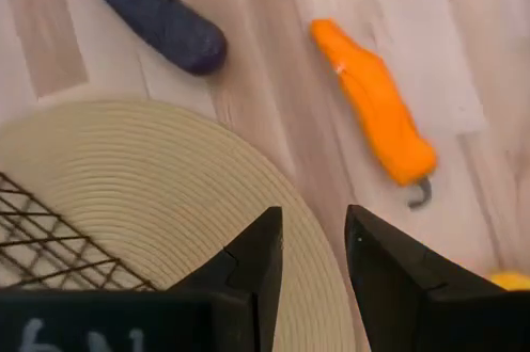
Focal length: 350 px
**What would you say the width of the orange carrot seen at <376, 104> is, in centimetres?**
About 3.0 cm, judging by the image.

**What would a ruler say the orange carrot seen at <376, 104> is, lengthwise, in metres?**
0.123 m.

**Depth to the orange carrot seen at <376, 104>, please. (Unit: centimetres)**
About 21.4 cm.

